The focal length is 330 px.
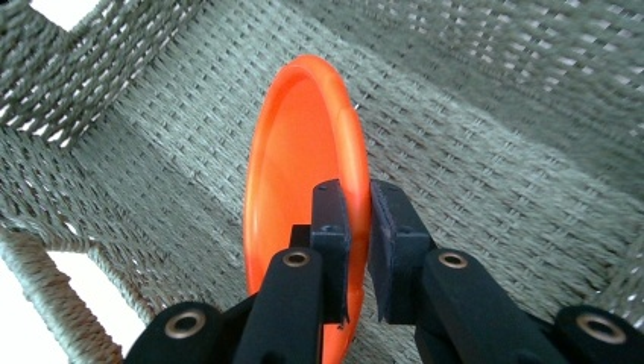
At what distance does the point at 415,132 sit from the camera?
0.234m

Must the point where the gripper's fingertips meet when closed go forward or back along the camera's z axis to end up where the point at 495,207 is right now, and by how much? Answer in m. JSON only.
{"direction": "forward", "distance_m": 0.098}

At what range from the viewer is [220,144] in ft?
0.869

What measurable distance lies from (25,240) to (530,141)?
0.286 m

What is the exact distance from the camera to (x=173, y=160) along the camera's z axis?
10.65 inches

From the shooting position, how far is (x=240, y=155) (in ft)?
0.849

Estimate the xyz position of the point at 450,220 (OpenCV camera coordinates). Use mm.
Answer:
(84, 25, 214)

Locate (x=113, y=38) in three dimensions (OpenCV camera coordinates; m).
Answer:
(-0.167, -0.115, 0.262)

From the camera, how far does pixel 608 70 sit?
174 millimetres

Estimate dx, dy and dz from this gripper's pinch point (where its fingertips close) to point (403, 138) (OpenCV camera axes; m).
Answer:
(0.049, -0.037, 0.123)

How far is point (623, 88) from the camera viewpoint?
17.6 cm

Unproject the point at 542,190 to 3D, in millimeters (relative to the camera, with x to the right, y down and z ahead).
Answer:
(140, 5, 207)

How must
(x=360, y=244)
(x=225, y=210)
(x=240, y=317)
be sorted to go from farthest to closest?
(x=225, y=210)
(x=360, y=244)
(x=240, y=317)

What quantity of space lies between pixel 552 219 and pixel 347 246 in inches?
7.31

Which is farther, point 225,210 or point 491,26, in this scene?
point 225,210

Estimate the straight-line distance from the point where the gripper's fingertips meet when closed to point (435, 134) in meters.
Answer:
0.143

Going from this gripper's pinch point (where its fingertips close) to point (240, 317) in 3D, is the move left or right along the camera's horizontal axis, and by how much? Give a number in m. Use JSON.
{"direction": "left", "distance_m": 0.025}

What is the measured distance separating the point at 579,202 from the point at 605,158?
33mm

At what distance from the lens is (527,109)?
0.724 feet

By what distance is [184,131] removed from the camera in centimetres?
27.5

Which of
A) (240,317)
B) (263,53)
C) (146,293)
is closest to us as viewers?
(240,317)

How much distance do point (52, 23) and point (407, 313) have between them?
0.292 m

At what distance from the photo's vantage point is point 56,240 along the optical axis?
0.549ft

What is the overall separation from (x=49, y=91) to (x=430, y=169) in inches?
11.42

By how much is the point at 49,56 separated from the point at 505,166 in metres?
0.328

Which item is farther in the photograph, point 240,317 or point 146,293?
point 146,293

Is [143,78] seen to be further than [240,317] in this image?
Yes
